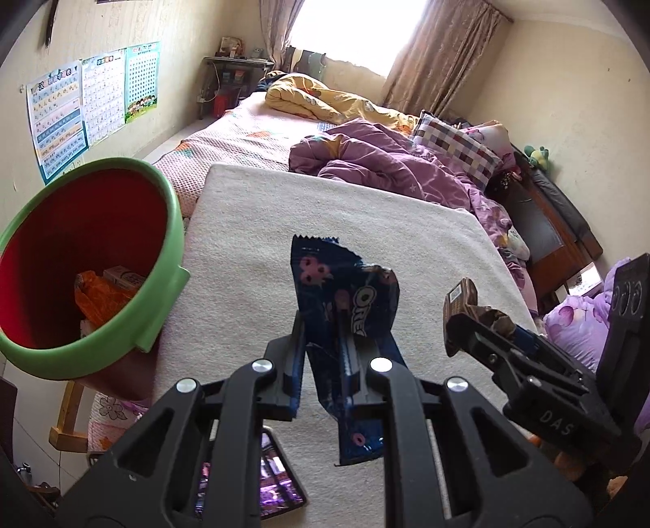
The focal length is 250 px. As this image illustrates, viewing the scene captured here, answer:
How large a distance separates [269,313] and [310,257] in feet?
0.401

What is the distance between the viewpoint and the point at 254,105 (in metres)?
1.440

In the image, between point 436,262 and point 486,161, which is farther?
point 486,161

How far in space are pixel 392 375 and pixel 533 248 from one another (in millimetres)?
1665

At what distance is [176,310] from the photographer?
7.13 inches

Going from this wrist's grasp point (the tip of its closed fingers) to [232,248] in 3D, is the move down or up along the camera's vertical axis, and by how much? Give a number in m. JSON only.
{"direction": "up", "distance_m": 0.041}

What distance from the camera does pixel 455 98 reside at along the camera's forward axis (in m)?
2.109

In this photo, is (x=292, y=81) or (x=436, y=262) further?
(x=292, y=81)

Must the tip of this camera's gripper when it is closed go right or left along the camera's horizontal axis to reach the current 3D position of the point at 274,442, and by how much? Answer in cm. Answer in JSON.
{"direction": "left", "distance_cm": 3.3}

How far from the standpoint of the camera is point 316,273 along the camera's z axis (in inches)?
4.12

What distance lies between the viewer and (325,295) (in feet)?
0.347

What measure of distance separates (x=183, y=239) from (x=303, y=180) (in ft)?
0.698

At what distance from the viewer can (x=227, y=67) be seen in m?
1.969

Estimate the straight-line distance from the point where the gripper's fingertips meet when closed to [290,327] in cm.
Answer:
8.5

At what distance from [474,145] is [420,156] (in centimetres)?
55.3

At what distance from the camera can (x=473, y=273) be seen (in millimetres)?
339

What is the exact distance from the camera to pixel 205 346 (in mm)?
172

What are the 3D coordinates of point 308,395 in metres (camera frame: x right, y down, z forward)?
(-0.011, 0.108, 0.171)

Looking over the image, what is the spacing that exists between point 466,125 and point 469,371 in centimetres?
202.6

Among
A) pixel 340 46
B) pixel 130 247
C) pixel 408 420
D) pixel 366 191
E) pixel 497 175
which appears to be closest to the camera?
pixel 408 420

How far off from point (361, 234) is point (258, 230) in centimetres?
12.7

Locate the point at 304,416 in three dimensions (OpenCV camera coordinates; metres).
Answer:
(-0.014, 0.121, 0.159)

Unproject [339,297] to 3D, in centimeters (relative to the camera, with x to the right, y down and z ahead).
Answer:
(0.7, 1.8, 10.7)

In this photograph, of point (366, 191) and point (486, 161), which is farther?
point (486, 161)

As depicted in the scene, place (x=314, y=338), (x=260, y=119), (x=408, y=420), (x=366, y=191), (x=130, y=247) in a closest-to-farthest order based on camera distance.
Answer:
(x=408, y=420) < (x=314, y=338) < (x=130, y=247) < (x=366, y=191) < (x=260, y=119)

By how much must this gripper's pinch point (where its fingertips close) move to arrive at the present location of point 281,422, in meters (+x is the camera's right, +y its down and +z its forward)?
(-0.030, 0.088, 0.021)

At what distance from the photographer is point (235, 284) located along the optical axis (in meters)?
0.217
